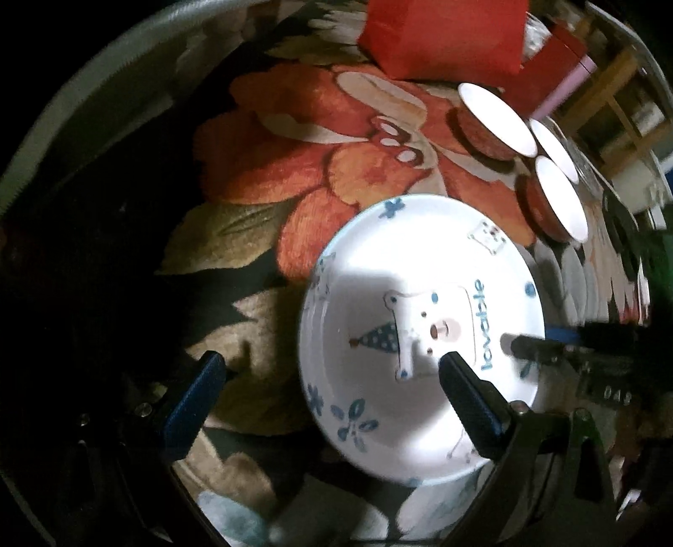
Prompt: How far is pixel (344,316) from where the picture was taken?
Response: Its depth is about 6.0 inches.

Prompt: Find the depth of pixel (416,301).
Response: Estimated at 6.7 inches.

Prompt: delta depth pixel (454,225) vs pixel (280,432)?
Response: Around 1.1 inches, I think.

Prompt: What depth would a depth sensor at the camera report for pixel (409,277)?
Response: I'd estimate 6.7 inches.

